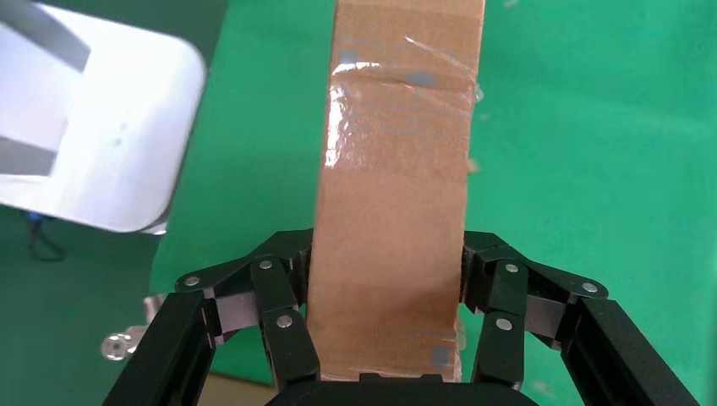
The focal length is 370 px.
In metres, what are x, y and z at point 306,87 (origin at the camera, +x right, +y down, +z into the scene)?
(-0.067, -0.148, 0.456)

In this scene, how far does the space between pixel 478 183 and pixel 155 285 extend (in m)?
0.403

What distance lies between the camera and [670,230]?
443 millimetres

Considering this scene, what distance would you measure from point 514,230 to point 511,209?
26 mm

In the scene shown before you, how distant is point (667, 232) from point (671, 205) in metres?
0.034

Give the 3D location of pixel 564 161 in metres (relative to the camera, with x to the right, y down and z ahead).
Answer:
(0.254, -0.057, 0.459)

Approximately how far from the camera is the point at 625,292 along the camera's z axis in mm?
435

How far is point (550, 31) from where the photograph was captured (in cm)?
48.4

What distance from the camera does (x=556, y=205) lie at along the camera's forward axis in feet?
1.480

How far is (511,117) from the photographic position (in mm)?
471

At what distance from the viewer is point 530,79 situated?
0.476 m

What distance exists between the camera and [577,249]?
44.3cm

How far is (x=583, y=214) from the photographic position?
0.449 m

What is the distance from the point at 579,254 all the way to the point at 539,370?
0.146 m
